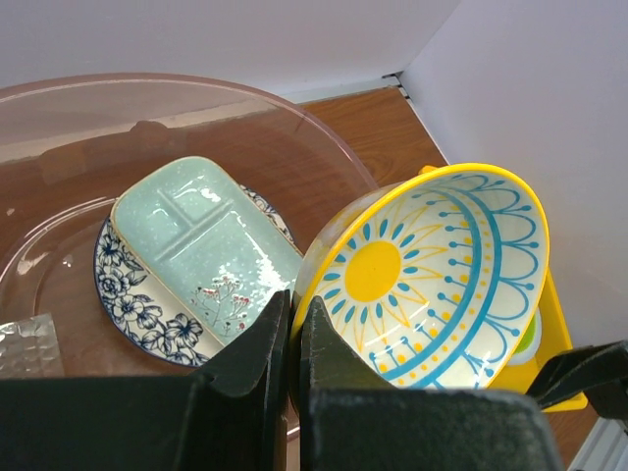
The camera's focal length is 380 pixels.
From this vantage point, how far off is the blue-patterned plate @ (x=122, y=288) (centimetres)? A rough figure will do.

About 37 centimetres

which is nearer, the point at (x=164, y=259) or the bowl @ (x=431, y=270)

The bowl @ (x=431, y=270)

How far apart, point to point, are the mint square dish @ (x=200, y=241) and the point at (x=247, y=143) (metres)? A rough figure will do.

About 0.13 metres

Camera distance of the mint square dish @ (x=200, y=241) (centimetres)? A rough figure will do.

About 41 centimetres

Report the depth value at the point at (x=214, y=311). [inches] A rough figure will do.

About 15 inches

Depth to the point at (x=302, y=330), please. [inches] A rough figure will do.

About 4 inches

